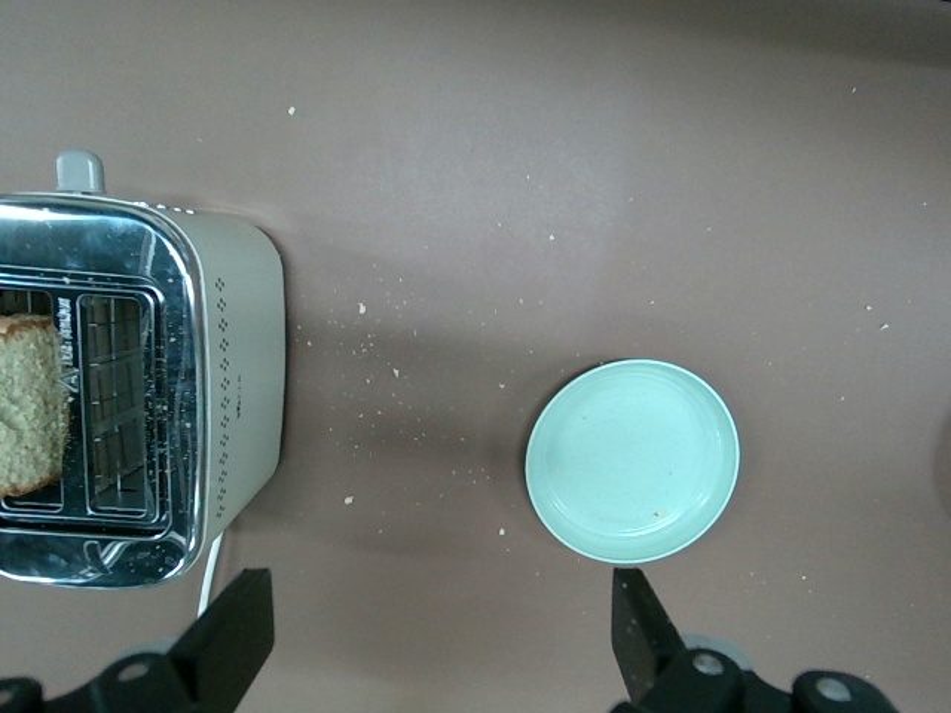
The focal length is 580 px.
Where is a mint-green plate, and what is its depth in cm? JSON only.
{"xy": [632, 461], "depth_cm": 54.7}
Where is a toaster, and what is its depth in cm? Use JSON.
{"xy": [159, 296], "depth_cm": 33.4}
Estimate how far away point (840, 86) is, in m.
0.49
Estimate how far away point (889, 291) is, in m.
0.53
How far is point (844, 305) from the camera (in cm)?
53.0
